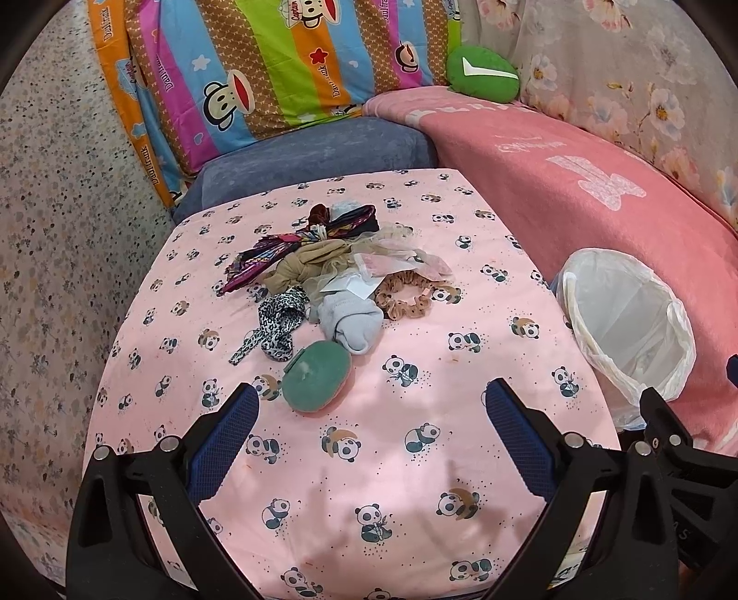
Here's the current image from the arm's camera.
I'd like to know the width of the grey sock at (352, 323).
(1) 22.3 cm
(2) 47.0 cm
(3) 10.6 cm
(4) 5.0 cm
4
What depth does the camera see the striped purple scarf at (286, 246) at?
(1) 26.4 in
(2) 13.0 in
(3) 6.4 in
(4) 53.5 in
2
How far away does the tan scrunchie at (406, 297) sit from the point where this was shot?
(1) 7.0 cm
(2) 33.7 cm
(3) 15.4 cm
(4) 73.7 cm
2
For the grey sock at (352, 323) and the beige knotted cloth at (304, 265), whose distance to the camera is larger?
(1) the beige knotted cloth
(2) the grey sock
1
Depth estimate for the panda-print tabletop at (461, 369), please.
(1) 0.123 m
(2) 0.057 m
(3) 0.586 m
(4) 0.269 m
4
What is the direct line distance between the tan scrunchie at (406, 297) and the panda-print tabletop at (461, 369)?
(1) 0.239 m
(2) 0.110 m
2
